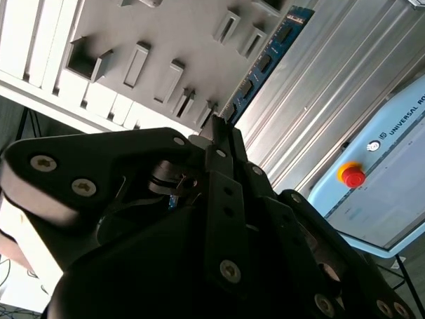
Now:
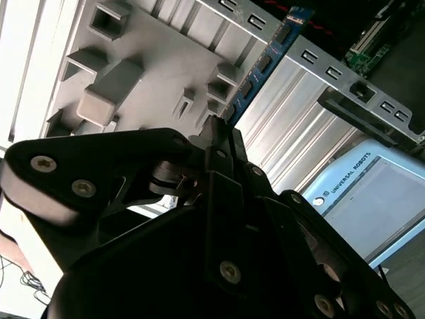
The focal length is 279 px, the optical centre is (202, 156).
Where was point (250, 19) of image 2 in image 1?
out of view
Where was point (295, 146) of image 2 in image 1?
[347, 83]
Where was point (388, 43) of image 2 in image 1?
out of view
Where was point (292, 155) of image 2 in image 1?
[343, 94]
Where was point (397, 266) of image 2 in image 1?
[414, 255]
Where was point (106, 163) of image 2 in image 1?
on the gripper
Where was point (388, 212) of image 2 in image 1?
out of view
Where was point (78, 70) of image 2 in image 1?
out of view
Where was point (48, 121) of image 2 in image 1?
[71, 43]
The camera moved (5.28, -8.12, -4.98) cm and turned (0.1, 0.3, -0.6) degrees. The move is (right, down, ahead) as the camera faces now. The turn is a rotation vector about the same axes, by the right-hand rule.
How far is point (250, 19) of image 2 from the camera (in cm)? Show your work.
Same point in image 1: out of view, so can't triangulate
Depth by eye: about 17.8 cm
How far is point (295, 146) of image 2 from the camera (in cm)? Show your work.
Same point in image 1: (347, 83)
Lens distortion: small
Corrected for the turn = (347, 83) rotated by (-0.1, -0.3, 0.6) degrees = (346, 85)
Disparity in y = 85 - 146 = -61 px
Pixels from centre = 85 - 156 = -71 px
Depth = (focal length * move down - pixels from centre * move ahead) / disparity = (279 * (-8.12) - (-71) * (-4.98)) / (-61) = (-2265.48 - 353.58) / (-61) = -2619.06 / (-61) = 42.9 cm
